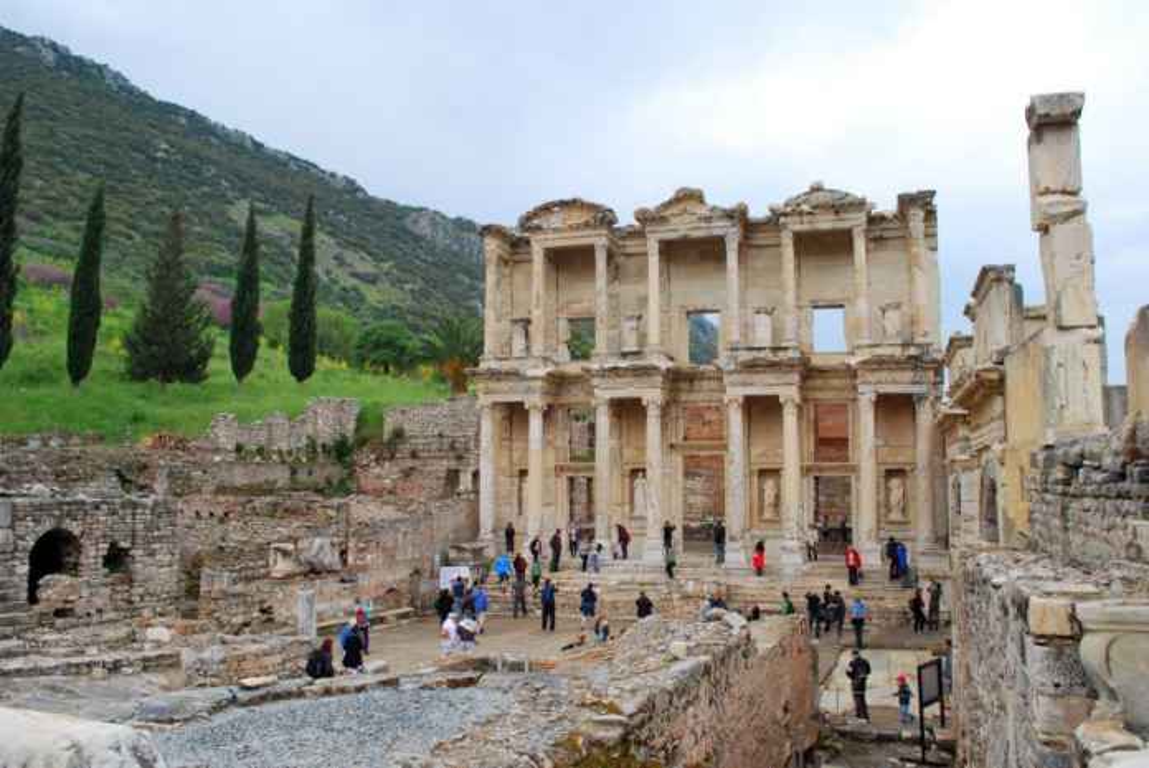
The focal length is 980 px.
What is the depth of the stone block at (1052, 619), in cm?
528.9
